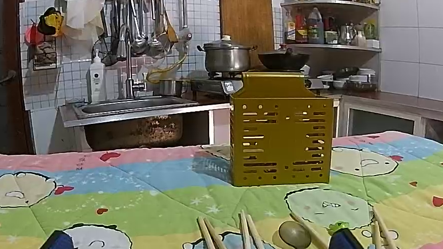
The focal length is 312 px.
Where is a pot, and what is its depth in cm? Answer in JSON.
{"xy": [228, 58], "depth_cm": 153.9}
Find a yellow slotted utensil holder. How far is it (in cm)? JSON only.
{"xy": [279, 142], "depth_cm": 44.0}
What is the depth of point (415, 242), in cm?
26.1
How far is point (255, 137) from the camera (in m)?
0.44
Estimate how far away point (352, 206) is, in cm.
36.1
